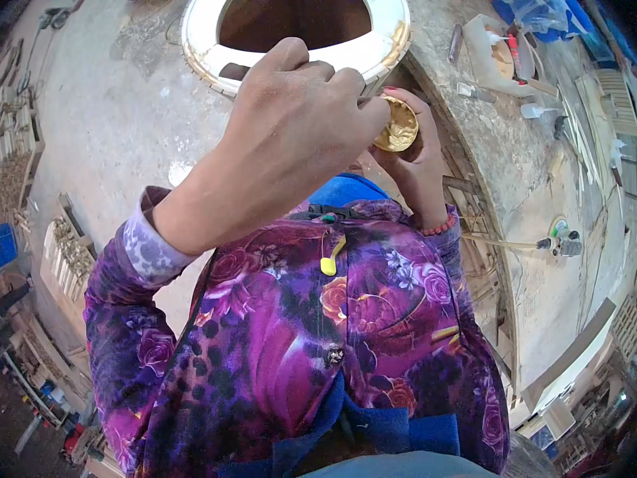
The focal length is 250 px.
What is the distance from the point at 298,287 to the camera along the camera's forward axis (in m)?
0.18

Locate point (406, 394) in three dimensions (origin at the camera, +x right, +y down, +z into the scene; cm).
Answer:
(6.5, 11.1, 14.4)

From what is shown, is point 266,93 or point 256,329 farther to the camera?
point 256,329

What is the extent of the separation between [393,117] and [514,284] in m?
0.56

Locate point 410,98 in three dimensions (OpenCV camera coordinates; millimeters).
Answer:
(90, -135, 198)

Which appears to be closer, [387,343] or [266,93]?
[266,93]

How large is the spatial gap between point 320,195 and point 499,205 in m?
0.41

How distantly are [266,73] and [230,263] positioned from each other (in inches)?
6.03

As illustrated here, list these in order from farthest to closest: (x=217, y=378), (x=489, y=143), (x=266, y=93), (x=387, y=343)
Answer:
(x=489, y=143) → (x=387, y=343) → (x=217, y=378) → (x=266, y=93)

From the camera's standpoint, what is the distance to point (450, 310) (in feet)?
0.62

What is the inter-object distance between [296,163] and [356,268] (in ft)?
0.35

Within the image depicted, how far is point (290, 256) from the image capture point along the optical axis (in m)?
0.20

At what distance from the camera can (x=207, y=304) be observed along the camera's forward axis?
0.18m

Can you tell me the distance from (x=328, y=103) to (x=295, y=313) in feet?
0.45

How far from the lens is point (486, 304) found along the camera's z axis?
143.8cm

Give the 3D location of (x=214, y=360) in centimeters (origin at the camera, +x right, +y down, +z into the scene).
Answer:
(-7.3, 8.6, 14.8)

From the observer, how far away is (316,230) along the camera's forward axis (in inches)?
9.14

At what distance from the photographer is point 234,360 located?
14.9 centimetres

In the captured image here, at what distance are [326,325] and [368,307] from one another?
3.4 centimetres

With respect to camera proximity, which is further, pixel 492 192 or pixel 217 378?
pixel 492 192

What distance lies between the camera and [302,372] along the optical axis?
0.483 ft

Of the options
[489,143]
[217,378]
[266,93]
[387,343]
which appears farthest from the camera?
[489,143]

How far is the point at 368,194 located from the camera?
0.35m
